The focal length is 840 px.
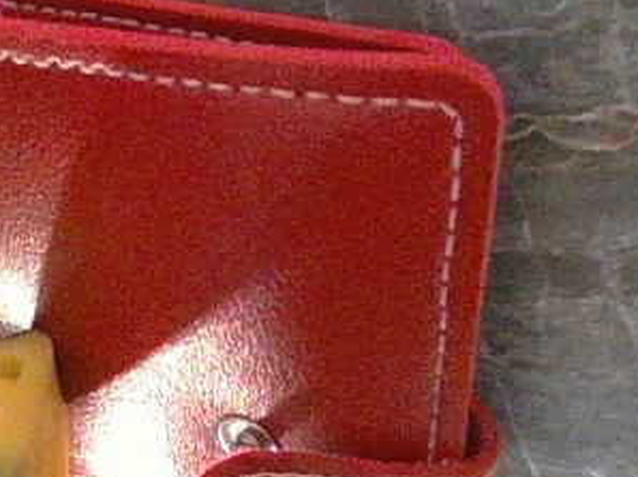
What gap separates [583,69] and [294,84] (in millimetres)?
27

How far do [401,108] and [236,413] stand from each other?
0.158ft

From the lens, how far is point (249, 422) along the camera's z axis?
0.105 m

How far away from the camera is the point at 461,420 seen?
96 mm

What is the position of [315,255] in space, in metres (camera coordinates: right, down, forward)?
(-0.001, 0.002, 0.087)

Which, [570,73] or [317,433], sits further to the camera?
[317,433]

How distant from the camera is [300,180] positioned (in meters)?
0.082

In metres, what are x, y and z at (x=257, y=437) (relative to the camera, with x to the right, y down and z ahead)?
(-0.008, 0.025, 0.105)

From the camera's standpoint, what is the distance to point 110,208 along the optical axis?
0.093 meters

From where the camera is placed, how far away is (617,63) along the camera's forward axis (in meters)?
0.079

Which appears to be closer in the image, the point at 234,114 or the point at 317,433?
the point at 234,114

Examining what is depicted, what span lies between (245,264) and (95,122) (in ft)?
0.072

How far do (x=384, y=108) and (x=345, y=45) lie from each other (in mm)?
12

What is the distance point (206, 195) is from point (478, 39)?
0.031 metres

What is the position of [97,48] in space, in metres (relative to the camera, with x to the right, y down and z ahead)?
(-0.022, -0.019, 0.081)

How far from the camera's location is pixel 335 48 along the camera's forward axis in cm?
8.5

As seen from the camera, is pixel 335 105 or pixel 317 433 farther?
pixel 317 433

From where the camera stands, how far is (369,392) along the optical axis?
0.095m

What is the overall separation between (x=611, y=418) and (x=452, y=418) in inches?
0.78

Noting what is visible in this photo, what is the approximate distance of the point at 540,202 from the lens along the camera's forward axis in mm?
90

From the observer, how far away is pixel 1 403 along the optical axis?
9.8 centimetres
